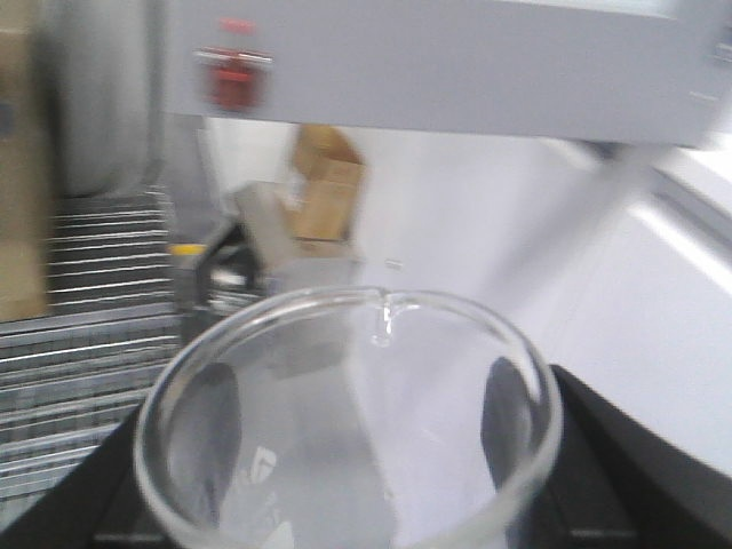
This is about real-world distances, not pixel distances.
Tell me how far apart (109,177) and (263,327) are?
1.58 meters

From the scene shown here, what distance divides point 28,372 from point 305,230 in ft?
1.95

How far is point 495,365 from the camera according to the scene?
0.11 meters

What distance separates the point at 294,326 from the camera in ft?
0.39

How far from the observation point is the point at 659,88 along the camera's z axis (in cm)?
41.7

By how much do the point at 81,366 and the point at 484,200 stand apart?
2.791 feet

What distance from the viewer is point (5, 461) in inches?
39.02

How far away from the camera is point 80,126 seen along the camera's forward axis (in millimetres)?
1392

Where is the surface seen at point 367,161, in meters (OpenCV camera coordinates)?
(0.006, -0.197, 1.175)

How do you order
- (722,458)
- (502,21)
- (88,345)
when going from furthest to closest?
(88,345)
(722,458)
(502,21)

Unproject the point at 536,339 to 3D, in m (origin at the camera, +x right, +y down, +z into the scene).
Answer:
(0.199, 0.096, 0.655)

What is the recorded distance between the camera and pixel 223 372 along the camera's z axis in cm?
10.9

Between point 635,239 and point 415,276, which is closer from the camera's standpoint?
point 635,239

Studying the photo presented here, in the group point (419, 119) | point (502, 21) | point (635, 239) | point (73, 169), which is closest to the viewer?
point (502, 21)

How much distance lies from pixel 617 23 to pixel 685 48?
60mm

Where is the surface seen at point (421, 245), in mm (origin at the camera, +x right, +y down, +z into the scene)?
(95, -18, 945)

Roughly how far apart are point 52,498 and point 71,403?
1.15m

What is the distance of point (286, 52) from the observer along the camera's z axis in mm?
359

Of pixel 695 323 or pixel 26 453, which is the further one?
pixel 26 453

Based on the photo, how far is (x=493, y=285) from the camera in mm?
739

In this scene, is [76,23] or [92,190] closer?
[76,23]

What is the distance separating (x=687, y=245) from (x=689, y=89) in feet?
0.41

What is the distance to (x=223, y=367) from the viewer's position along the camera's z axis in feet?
0.36
